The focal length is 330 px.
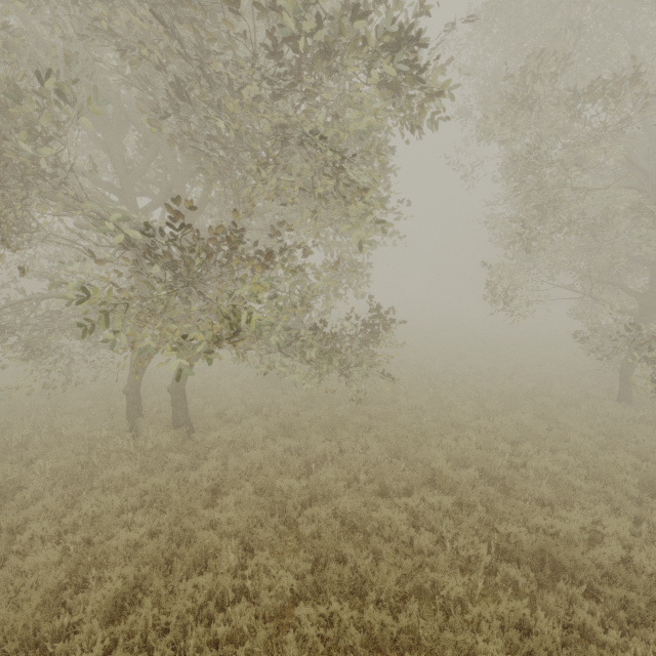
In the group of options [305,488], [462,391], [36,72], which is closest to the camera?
[36,72]

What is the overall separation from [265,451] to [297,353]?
8.75ft

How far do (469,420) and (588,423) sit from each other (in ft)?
13.3

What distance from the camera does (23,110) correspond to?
14.7ft

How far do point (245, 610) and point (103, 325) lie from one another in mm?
4528

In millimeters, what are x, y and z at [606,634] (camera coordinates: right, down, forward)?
(4000, 4413, 4715)

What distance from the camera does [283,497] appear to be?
6617mm

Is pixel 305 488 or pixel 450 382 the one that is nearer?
pixel 305 488

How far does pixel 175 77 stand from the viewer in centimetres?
500

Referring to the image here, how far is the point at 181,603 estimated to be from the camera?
439 centimetres

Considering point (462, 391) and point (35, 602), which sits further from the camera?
point (462, 391)

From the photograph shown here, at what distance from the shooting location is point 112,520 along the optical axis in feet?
20.6

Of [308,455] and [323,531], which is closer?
[323,531]

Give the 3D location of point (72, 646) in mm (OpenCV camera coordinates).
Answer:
(-3222, 4010, 4133)

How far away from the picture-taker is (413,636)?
4516mm

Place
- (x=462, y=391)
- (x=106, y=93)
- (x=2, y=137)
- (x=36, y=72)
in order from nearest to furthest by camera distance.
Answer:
(x=36, y=72) → (x=2, y=137) → (x=106, y=93) → (x=462, y=391)

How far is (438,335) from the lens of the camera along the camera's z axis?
2619cm

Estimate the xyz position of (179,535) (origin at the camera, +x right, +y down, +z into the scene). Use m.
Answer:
(-2.61, 3.65, 5.77)

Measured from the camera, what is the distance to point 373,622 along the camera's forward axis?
170 inches

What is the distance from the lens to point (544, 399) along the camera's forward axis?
12.3m

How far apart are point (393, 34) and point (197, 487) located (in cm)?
863

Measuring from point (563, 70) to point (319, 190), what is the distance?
9141mm
